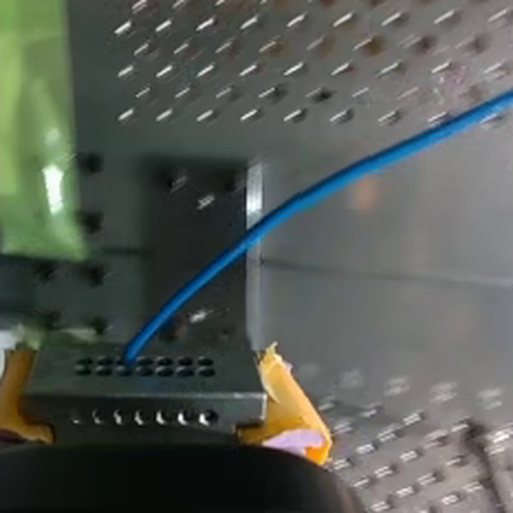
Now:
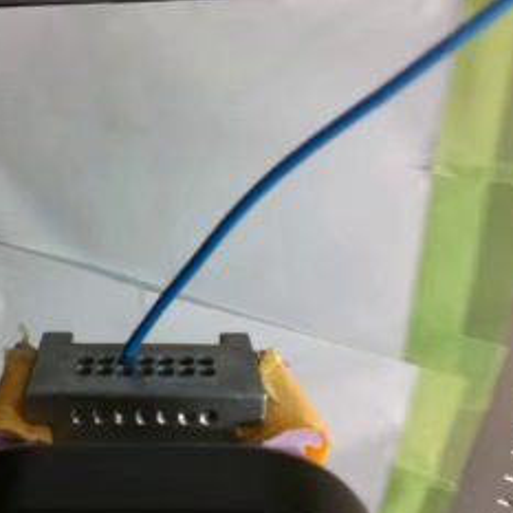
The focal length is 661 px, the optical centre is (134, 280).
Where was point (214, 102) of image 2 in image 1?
out of view
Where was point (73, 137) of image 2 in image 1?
out of view
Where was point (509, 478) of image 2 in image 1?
out of view
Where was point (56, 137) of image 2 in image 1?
out of view
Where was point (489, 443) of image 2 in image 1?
out of view
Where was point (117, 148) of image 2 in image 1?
out of view
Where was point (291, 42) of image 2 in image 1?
out of view
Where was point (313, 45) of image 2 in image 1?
out of view
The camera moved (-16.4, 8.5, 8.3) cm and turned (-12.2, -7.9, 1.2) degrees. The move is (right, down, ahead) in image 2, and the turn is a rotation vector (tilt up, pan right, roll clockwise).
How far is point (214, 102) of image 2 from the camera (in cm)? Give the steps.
Match in image 1: out of view, so can't triangulate
Depth ≈ 38.6 cm
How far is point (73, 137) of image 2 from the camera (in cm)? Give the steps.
Match in image 1: out of view, so can't triangulate
Depth ≈ 44.6 cm
